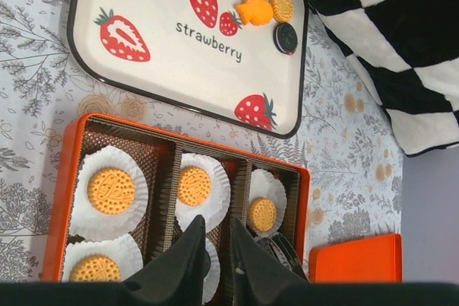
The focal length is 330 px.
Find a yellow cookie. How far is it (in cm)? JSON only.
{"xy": [194, 186], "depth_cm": 39.9}
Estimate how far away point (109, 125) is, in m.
0.32
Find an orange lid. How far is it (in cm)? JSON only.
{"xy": [365, 259], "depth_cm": 67.3}
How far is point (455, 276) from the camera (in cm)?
74.4
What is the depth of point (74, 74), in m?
0.33
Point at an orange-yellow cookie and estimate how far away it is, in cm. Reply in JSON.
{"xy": [111, 186], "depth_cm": 34.0}
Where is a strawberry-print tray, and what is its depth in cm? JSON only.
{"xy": [164, 46], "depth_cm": 39.3}
